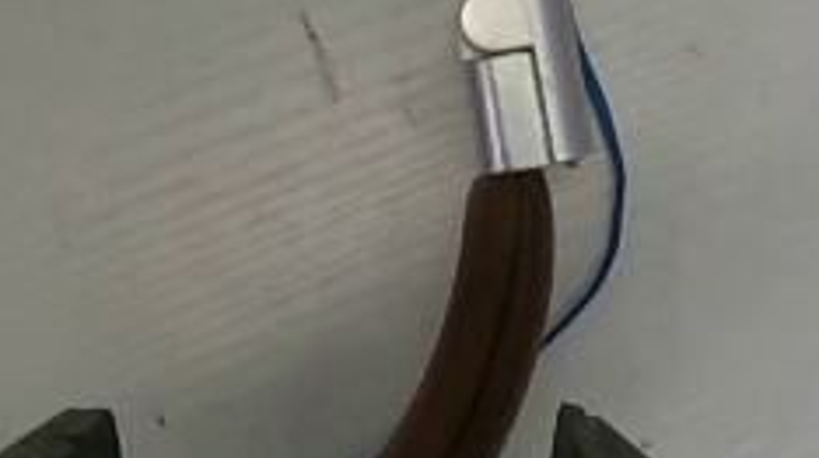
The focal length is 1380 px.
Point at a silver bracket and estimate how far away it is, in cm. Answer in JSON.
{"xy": [516, 29], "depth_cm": 19.0}
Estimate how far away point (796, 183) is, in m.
0.221
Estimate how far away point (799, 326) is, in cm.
22.2
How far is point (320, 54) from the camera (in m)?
0.223
